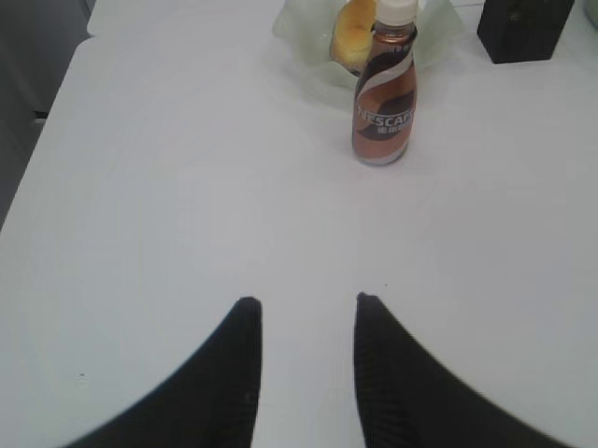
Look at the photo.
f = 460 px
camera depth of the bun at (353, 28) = 518 mm
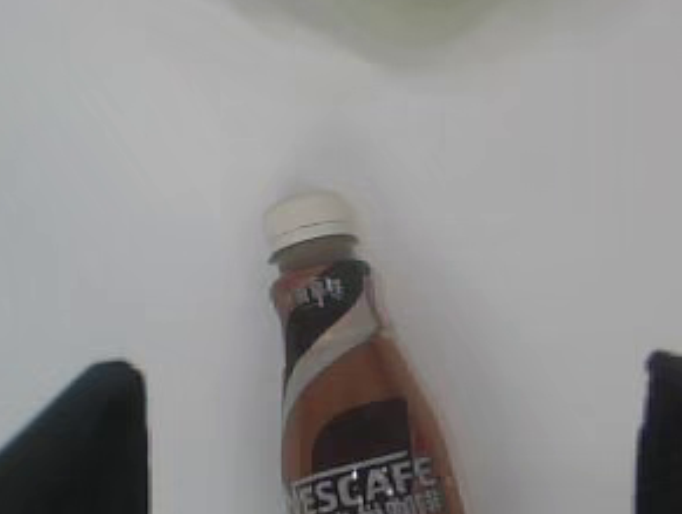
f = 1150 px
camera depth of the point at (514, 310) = 440 mm
